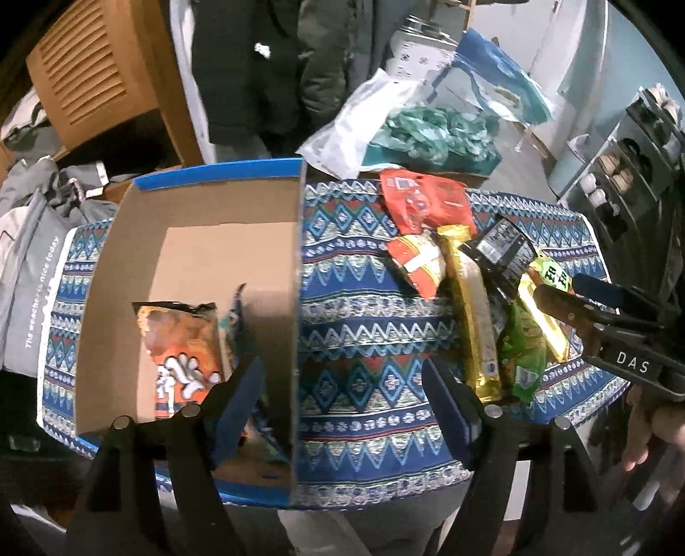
### camera to the teal bag at (233, 317) distance pls
Depth: 19.9 cm.

### Determine the distance from the orange snack bag at (180, 338) to the white plastic bag at (355, 128).
It comes to 43.7 cm.

### What's the depth of the orange snack bag at (180, 338) in this frame?
About 21.2 cm.

